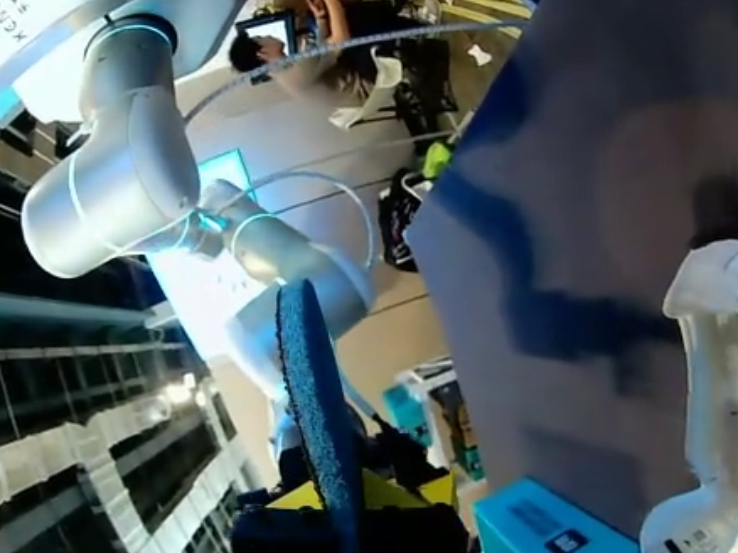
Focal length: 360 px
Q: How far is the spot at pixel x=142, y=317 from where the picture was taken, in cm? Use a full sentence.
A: Measured from the camera, the spot at pixel x=142, y=317 is 520.3 centimeters away.
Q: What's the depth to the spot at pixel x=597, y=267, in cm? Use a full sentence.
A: The spot at pixel x=597, y=267 lies at roughly 33.9 centimeters from the camera.
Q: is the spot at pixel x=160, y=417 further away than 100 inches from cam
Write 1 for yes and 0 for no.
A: 1
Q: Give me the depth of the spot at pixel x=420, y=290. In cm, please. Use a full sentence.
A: The depth of the spot at pixel x=420, y=290 is 233.1 centimeters.
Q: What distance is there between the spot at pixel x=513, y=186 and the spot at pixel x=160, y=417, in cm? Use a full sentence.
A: In the real scene, the spot at pixel x=513, y=186 and the spot at pixel x=160, y=417 are separated by 602.9 centimeters, point to point.
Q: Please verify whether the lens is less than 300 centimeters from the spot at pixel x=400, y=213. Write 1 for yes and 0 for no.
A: 1
